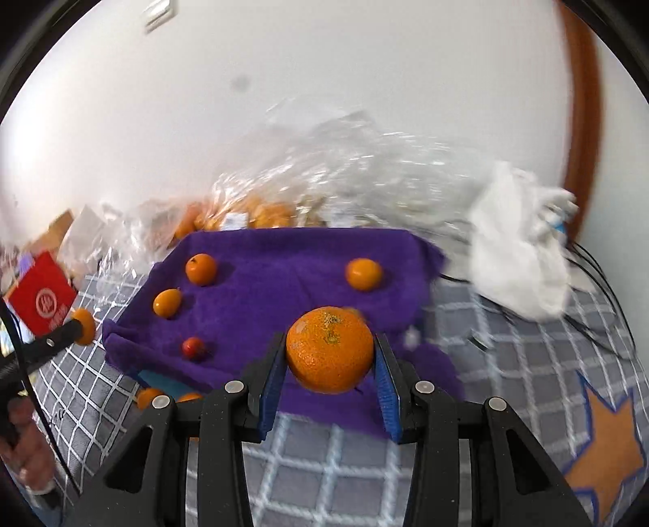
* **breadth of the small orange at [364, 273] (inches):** 1.5
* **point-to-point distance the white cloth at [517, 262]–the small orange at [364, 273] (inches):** 6.1
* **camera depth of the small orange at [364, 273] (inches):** 9.8
